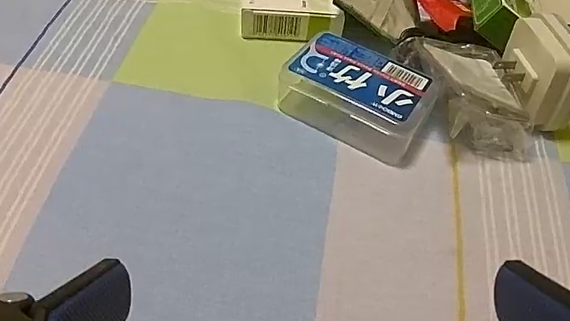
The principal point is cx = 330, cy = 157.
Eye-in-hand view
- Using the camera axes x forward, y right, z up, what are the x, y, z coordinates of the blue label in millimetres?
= (309, 25, 19)
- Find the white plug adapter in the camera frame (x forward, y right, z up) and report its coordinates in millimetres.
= (320, 144, 39)
